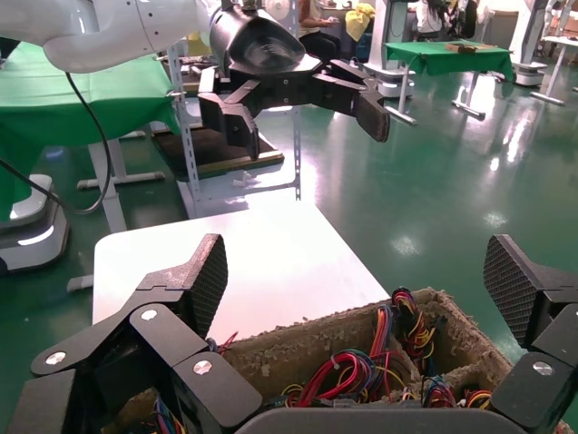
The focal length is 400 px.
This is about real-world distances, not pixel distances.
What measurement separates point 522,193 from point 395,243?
3.446 feet

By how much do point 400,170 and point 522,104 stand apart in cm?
227.7

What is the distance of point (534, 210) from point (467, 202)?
1.285 ft

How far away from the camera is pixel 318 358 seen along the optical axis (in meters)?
0.472

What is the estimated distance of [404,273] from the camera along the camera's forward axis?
1833 millimetres

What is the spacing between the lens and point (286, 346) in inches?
18.06

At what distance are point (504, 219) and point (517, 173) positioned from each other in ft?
2.223

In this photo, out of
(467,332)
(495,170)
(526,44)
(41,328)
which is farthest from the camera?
(526,44)

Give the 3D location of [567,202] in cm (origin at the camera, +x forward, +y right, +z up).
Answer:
(230.2, 174.3, 8.8)

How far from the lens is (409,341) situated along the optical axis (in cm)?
45.6

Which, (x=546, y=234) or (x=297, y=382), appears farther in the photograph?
(x=546, y=234)

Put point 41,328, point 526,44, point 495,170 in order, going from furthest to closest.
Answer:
point 526,44 > point 495,170 > point 41,328

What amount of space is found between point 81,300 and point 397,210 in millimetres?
1679

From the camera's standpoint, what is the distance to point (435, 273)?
1817 mm

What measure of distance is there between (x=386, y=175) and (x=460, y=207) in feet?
1.864

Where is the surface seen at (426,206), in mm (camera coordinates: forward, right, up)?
(2305, 829, 62)

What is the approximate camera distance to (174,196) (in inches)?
104.21

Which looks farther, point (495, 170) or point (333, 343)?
point (495, 170)

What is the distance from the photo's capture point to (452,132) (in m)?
3.303

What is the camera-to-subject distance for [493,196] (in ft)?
7.779

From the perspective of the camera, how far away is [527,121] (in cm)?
353.9

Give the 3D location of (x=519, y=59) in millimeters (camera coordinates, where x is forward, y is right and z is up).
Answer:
(4751, 2929, 2006)
